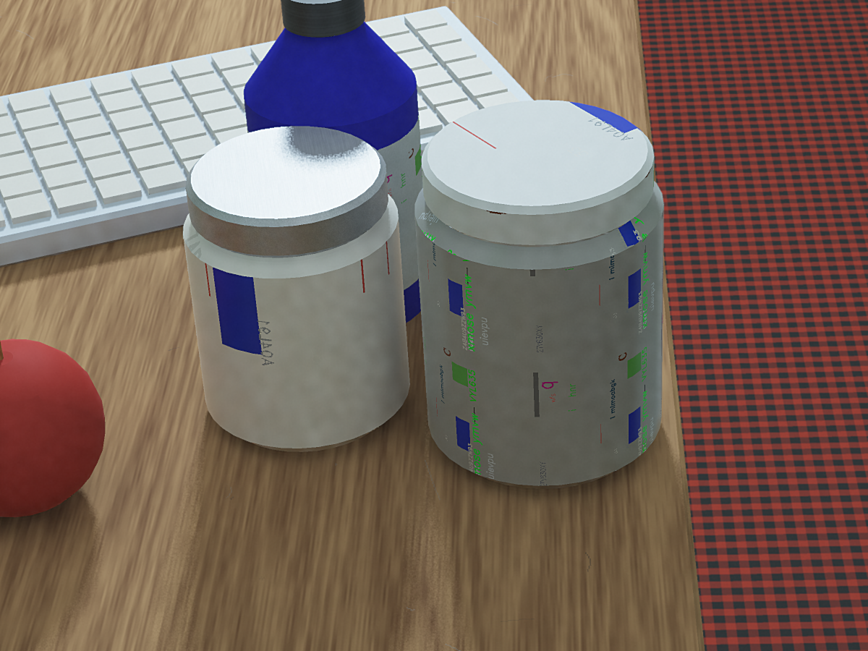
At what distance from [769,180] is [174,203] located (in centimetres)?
164.1

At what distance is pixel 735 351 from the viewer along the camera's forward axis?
2.145m

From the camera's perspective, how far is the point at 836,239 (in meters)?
2.316

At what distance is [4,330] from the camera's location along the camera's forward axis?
0.821 meters

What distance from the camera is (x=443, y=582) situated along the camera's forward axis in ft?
2.235

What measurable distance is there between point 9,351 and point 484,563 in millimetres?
173

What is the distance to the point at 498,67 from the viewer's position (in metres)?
0.959

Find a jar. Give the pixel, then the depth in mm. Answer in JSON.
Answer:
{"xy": [541, 292], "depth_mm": 669}

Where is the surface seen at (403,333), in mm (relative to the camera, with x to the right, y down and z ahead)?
(-11, 3, 745)

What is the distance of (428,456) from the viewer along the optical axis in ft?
2.422

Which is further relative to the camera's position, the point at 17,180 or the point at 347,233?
the point at 17,180

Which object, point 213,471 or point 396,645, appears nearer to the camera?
point 396,645

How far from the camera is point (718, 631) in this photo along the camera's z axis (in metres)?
1.794

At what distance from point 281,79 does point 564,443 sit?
0.561ft

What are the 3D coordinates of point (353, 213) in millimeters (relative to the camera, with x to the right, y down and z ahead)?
(-27, -37, 699)

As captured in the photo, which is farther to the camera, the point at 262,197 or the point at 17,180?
the point at 17,180

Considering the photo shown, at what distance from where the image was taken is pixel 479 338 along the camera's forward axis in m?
0.686

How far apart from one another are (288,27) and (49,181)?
0.568 feet
